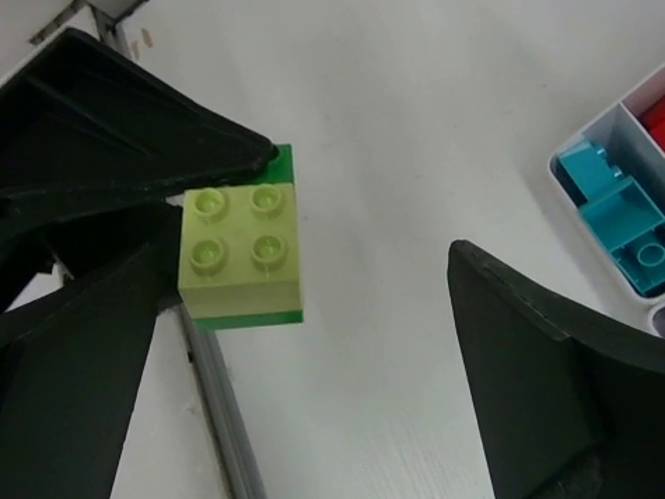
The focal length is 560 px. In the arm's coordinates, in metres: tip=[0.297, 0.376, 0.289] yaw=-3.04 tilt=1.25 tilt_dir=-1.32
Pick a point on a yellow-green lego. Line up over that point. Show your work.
Yellow-green lego: at (238, 271)
Spot straight below the gripper: (304, 255)
Gap right in the image ~ -0.015 m
Gap up in the image ~ -0.005 m
Image right, in the arm's axes = (cos(yaw), sin(yaw)) = (cos(-3.04), sin(-3.04)) = (-0.995, -0.101)
Image up, in the arm's axes = (-sin(yaw), cos(yaw)) = (0.101, -0.995)
Move = gap right * image right + gap up * image up = -0.015 * (-0.995, -0.101) + (-0.005) * (0.101, -0.995) = (0.014, 0.006) m
Target = tip + move = (0.297, 0.376) + (0.014, 0.006) = (0.311, 0.382) m
Distance to move = sqrt(0.014**2 + 0.006**2) = 0.015 m
Lined up already (within 0.02 m)? 0.015 < 0.02, so yes
